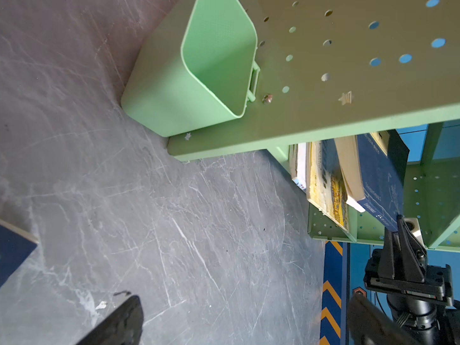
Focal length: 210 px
- What's the distance from the claw tips to the small green bin at (171, 87)? Measure in cm. Number only.
= 13.4
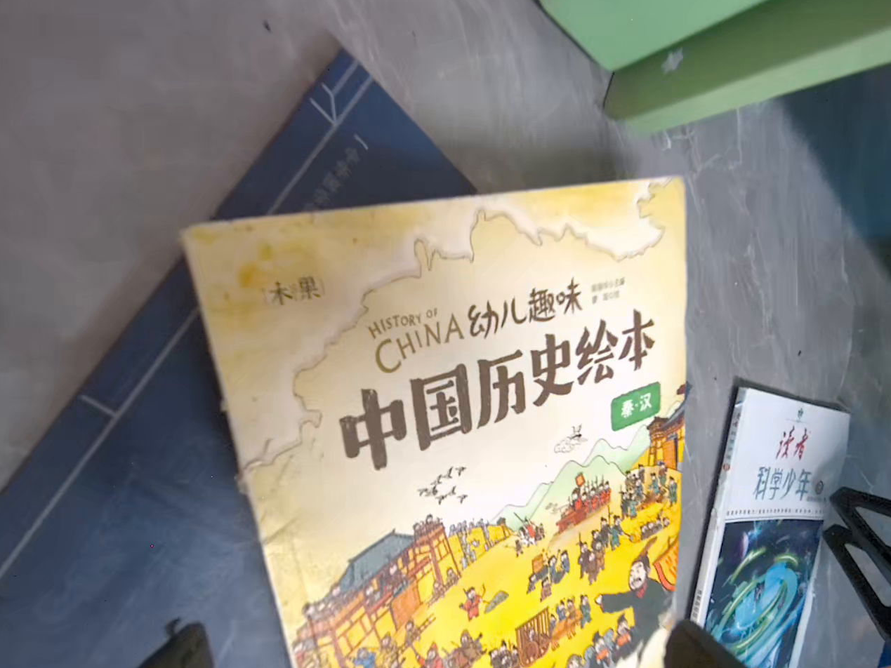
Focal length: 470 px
- What's the distance from the claw tips to the yellow picture book at (451, 352)? Measure in cm. Number only.
= 8.0
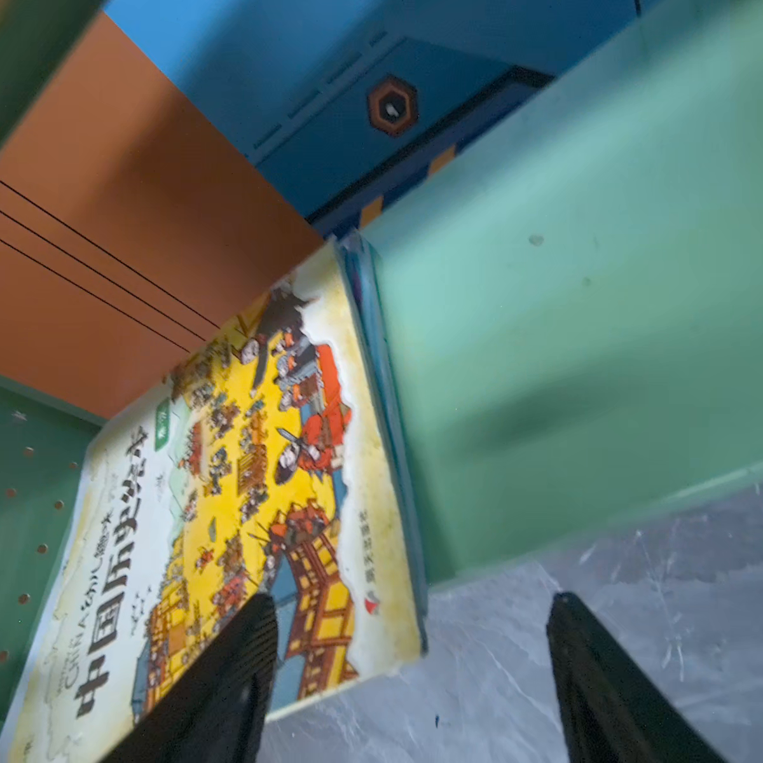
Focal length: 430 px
- What's the distance from the claw tips to the picture book at (244, 488)? Measure in cm. Number only.
= 12.5
